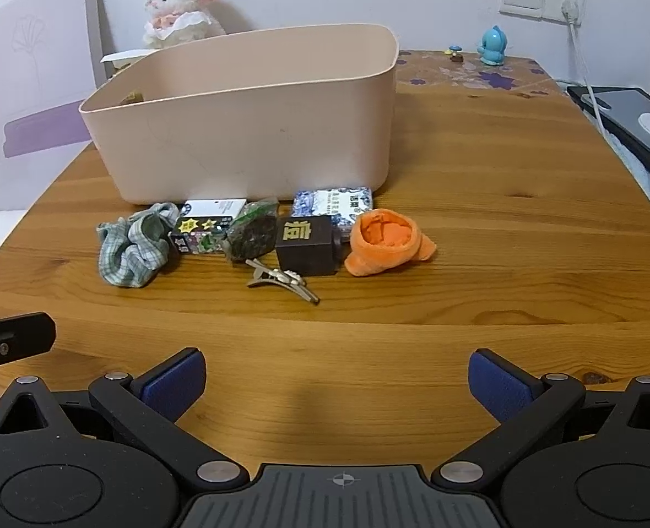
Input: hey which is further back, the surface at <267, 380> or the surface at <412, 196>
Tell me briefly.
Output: The surface at <412, 196> is the farther one.
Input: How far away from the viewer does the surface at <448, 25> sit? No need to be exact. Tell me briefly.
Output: Depth: 0.61 metres.
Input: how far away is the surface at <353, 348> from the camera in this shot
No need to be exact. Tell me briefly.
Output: Approximately 0.24 metres.
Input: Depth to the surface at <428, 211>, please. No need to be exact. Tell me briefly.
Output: Depth: 0.33 metres.
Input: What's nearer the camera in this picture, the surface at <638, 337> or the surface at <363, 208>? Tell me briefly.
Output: The surface at <638, 337>, I think.
